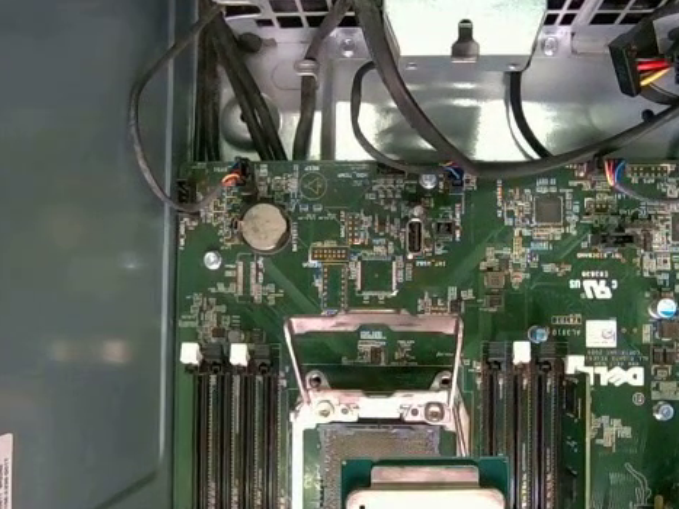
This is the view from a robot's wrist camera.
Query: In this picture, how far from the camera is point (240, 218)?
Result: 10.0 in
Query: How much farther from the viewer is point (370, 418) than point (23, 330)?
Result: 3.0 in
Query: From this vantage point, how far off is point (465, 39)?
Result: 6.8 in
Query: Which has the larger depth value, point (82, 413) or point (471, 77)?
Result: point (471, 77)
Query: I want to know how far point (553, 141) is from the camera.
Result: 10.2 in
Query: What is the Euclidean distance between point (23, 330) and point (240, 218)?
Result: 4.3 in
